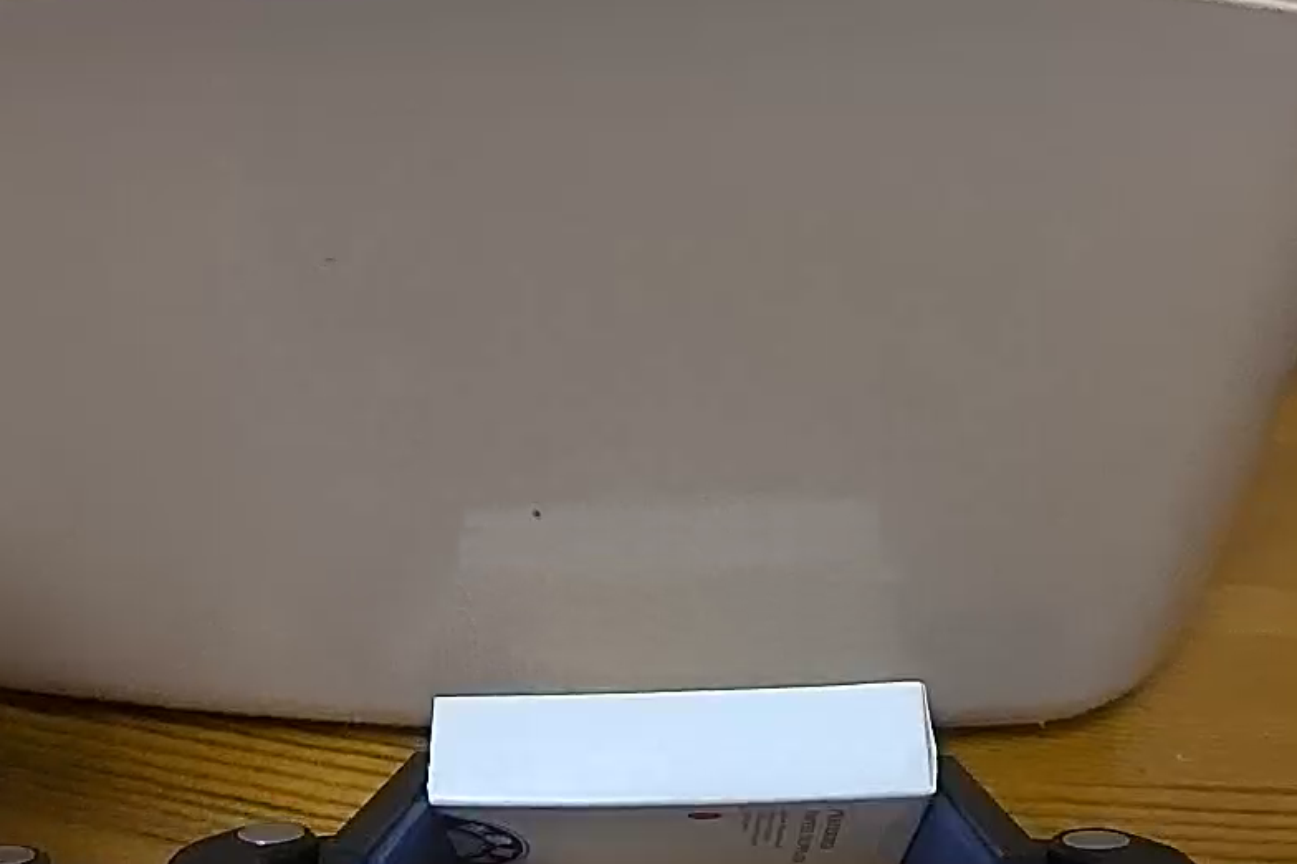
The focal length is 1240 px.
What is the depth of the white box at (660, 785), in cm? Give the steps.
Real size: about 5.3 cm
Endpoints: (429, 793), (935, 777)
Size in the image = sqrt((935 - 429)^2 + (793 - 777)^2) = 506 px
Depth = focal length * real size / size in the image = 1240 * 5.3 / 506 = 13.0 cm
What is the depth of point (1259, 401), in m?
0.141
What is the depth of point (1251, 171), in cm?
11.4
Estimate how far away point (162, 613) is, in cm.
15.4
